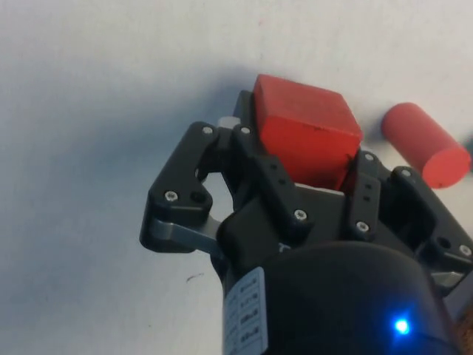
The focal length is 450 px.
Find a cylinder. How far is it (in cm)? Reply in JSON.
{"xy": [426, 146], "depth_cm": 26.3}
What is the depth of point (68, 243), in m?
0.338
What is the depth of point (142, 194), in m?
0.321
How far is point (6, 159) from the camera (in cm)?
29.4
